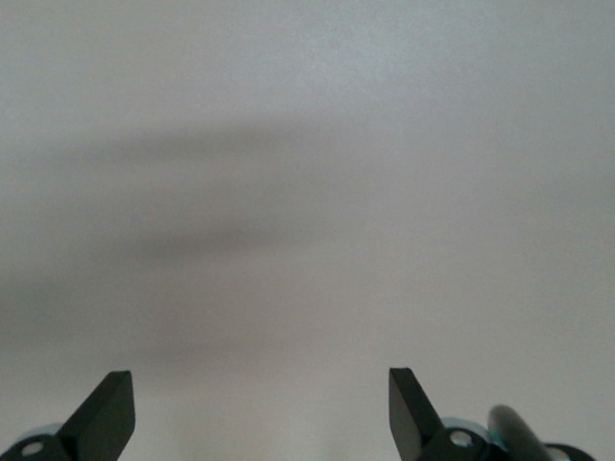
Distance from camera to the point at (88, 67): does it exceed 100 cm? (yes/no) No
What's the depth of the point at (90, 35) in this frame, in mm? 427 mm
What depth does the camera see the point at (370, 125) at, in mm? 468 mm
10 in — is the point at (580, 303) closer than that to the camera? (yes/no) No
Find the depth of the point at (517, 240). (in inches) 20.3 in
